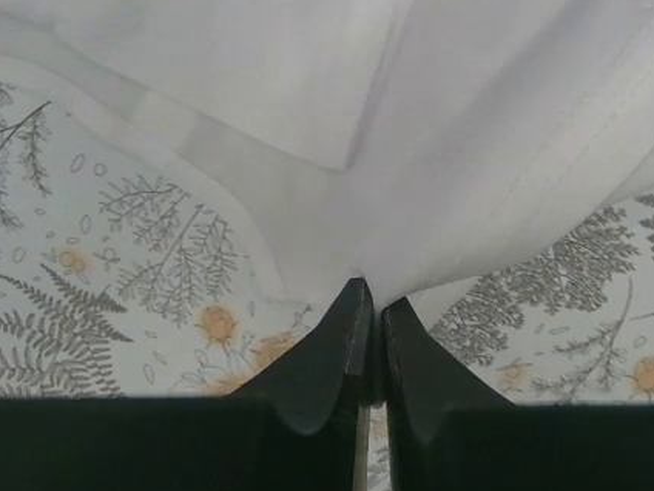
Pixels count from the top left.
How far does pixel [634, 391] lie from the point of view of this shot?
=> 11.6 inches
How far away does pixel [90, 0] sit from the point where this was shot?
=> 10.4 inches
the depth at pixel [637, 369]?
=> 11.4 inches
